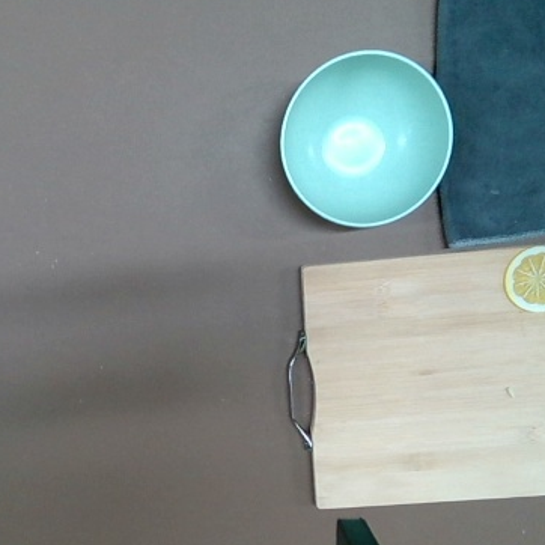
1. Quick one: depth of the grey cloth seen at (x=514, y=9)?
a: 23.3 centimeters
b: 47.0 centimeters
b
2. the green bowl seen at (x=368, y=125), width
a: 25.3 centimeters
b: 13.3 centimeters
b
3. what is distance between the grey cloth seen at (x=514, y=9) and the cutting board seen at (x=447, y=386)
a: 292.4 centimeters
b: 32.0 centimeters
c: 66.9 centimeters
d: 139.9 centimeters
b
